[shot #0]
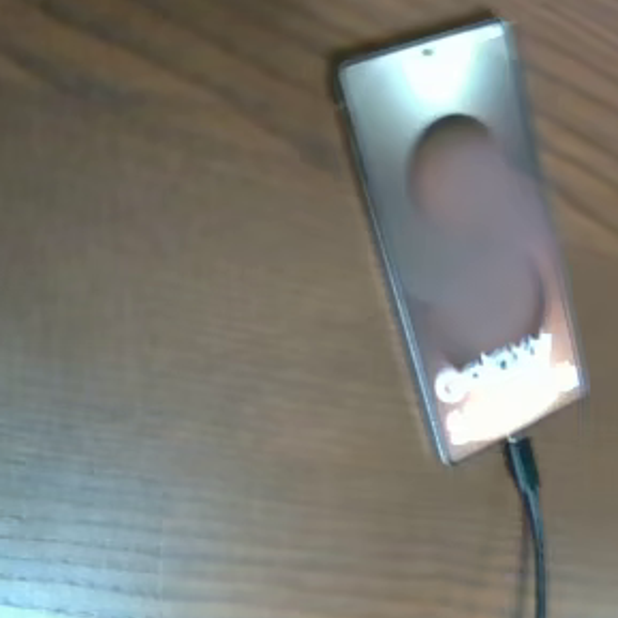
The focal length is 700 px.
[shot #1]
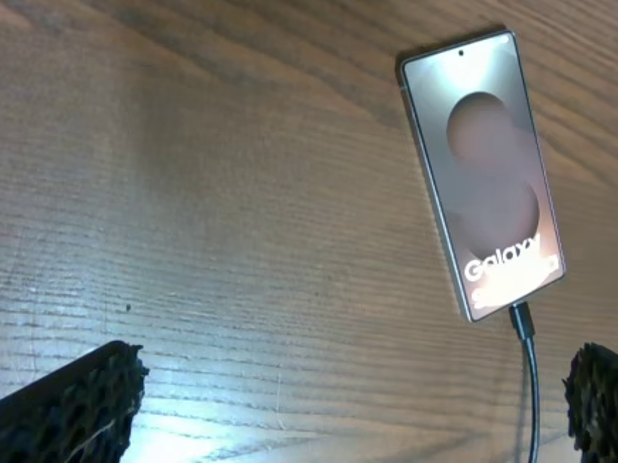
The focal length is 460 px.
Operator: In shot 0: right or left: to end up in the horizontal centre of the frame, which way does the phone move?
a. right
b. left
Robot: b
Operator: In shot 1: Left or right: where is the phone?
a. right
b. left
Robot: a
